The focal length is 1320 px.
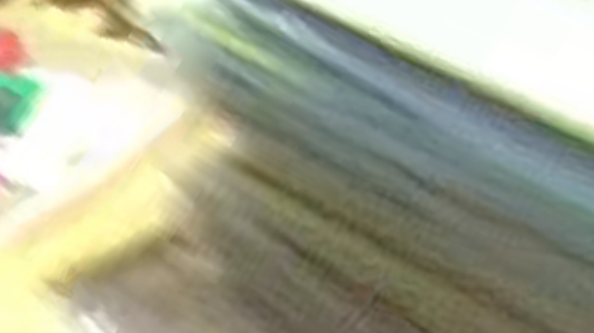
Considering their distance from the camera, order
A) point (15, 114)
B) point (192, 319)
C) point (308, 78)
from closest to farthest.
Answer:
point (308, 78) → point (192, 319) → point (15, 114)

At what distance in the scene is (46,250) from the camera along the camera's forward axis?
0.954ft

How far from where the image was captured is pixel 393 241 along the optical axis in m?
0.213

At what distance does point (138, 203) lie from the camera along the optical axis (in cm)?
28.0

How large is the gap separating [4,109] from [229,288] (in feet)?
0.359

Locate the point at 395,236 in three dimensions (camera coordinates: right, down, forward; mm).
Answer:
(16, 11, 212)

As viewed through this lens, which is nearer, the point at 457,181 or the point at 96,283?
the point at 457,181

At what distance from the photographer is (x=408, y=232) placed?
0.208 meters

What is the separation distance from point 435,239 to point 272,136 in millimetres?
42

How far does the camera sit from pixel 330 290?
229 mm

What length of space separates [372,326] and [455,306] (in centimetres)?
2.1

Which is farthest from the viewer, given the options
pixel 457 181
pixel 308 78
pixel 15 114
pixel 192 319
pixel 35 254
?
pixel 15 114

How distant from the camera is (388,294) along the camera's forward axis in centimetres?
21.7

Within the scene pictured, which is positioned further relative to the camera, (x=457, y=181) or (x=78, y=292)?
(x=78, y=292)

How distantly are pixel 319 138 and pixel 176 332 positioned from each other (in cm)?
5.6

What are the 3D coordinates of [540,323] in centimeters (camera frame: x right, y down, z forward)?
(3.4, 2.2, 18.7)

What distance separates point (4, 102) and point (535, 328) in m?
0.185

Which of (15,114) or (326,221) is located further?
(15,114)

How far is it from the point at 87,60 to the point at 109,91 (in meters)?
0.025

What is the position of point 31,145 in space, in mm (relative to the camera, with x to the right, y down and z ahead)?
(-65, -5, 320)

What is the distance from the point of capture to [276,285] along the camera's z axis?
24.0 centimetres

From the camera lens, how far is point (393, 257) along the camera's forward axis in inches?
8.39

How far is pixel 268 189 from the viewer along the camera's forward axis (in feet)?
0.784
